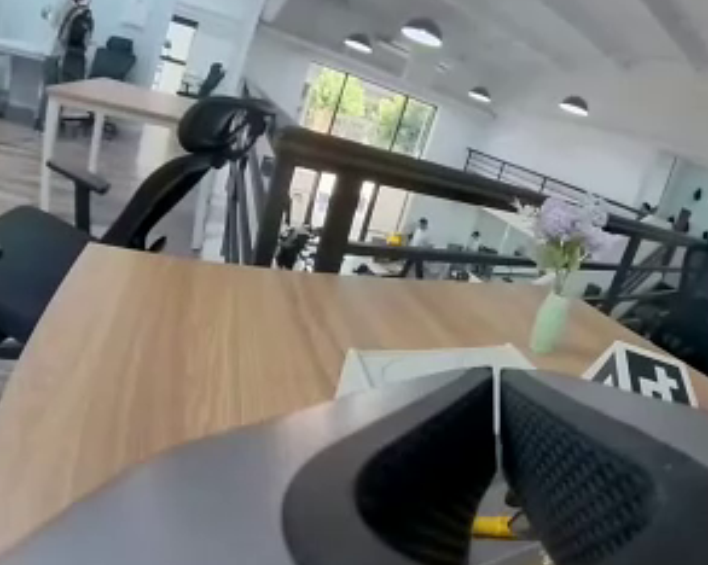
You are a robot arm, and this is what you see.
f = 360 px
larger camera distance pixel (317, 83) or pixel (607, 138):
pixel (317, 83)
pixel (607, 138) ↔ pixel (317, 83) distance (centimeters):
501
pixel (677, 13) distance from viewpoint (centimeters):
231
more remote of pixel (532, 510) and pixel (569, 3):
pixel (569, 3)
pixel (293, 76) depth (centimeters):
584
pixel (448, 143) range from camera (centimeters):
603
